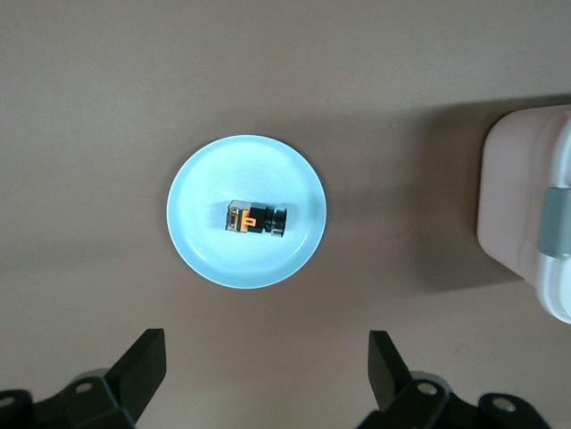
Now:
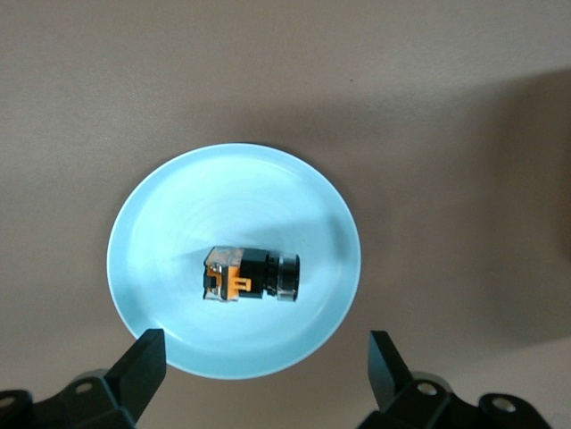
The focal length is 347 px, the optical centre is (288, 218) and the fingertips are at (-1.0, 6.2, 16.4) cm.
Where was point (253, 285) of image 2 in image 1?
[257, 223]
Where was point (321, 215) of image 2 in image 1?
[303, 186]
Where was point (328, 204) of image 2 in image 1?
[308, 179]
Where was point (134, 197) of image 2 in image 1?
[186, 165]
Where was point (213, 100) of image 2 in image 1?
[240, 107]
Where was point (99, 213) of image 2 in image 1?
[162, 173]
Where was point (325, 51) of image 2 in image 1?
[312, 81]
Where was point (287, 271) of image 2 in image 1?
[278, 217]
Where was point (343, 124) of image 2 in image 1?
[321, 128]
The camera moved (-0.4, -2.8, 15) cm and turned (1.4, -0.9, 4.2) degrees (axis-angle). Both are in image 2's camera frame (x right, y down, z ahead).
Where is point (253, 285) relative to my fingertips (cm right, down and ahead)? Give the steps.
In image 1: (257, 223)
Lens distortion: small
With the camera's turn undone = (257, 223) rotated by (-1.4, 0.9, -4.2) degrees = (263, 234)
Shift in y = 234 - 285 = -51 px
Pixels from centre = 234 - 218 = 16 px
Depth = (focal length × move down - pixels from centre × move ahead) / shift = (347 × (-2.8) - 16 × 15) / (-51) = (-971.6 - 240) / (-51) = -1211.6 / (-51) = 23.8 cm
Right of the camera = (x - centre x) × depth / focal length = (253 - 288) × 23.8 / 347 = -2.4 cm
Down from the camera = (y - centre y) × depth / focal length = (285 - 218) × 23.8 / 347 = 4.6 cm
Offset = (right, down, depth) - fingertips = (-2.4, 4.6, 23.8) - (-1.0, 6.2, 16.4) = (-1.4, -1.6, 7.4) cm
Between the fingers? no
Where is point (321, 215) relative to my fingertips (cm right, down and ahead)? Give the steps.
In image 1: (303, 186)
Lens distortion: small
With the camera's turn undone = (303, 186) rotated by (-1.4, 0.9, -4.2) degrees = (306, 193)
Shift in y = 193 - 215 = -22 px
Pixels from centre = 193 - 218 = -25 px
Depth = (focal length × move down - pixels from centre × move ahead) / shift = (347 × (-2.8) - (-25) × 15) / (-22) = (-971.6 - (-375)) / (-22) = -596.6 / (-22) = 27.1 cm
Right of the camera = (x - centre x) × depth / focal length = (321 - 288) × 27.1 / 347 = 2.6 cm
Down from the camera = (y - centre y) × depth / focal length = (215 - 218) × 27.1 / 347 = -0.2 cm
Offset = (right, down, depth) - fingertips = (2.6, -0.2, 27.1) - (-1.0, 6.2, 16.4) = (3.6, -6.4, 10.7) cm
Between the fingers? no
